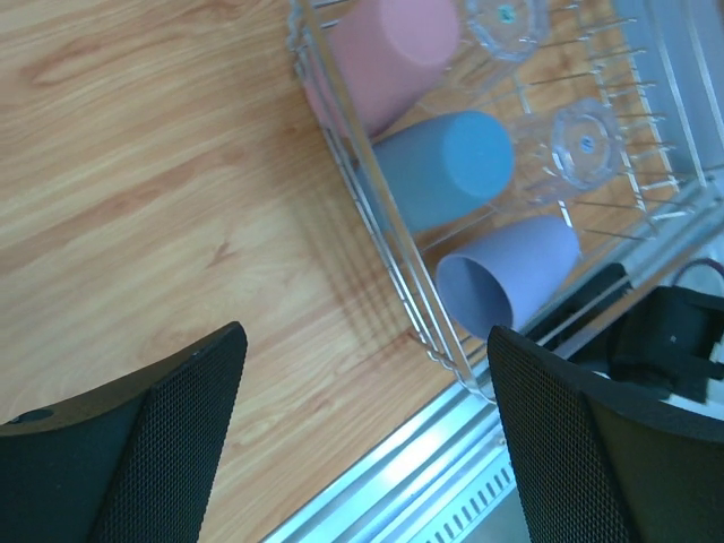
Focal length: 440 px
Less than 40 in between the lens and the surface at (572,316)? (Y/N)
Y

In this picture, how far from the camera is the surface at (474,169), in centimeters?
25.8 cm

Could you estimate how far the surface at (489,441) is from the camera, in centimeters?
42.1 cm

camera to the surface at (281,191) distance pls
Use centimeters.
34.5 cm

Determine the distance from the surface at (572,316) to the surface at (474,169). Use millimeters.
235 mm

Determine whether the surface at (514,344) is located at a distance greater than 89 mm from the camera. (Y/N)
Y

